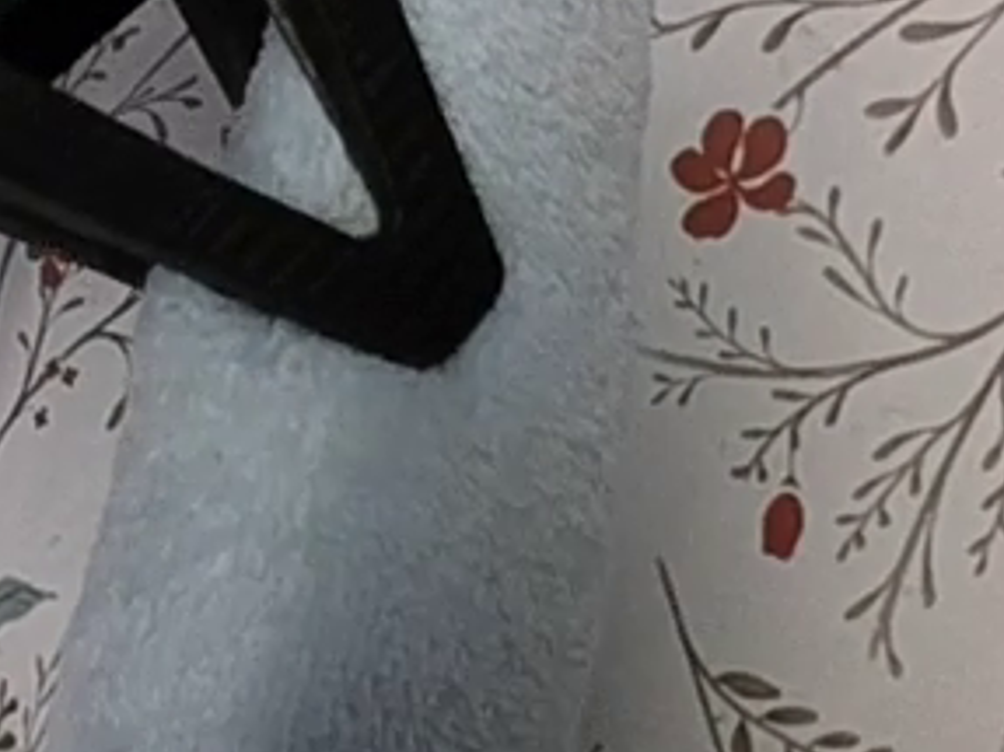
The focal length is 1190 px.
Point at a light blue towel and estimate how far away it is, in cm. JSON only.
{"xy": [348, 578], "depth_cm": 12.0}
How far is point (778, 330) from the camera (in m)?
0.154
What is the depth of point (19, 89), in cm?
10.7
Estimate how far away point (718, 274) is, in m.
0.160
